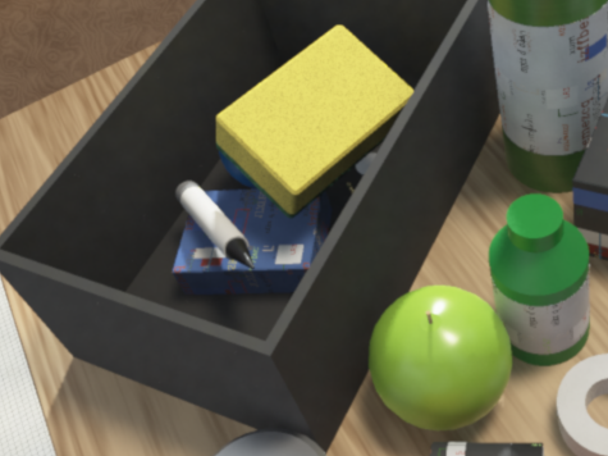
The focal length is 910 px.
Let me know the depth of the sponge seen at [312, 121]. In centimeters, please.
About 57.7 centimeters.

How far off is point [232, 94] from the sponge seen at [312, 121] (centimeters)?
About 15.2 centimeters.

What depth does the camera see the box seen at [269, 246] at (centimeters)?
About 61.2 centimeters.

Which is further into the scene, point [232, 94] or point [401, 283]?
Point [232, 94].

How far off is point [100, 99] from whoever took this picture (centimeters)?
About 80.6 centimeters.

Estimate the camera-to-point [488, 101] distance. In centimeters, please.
About 64.9 centimeters.

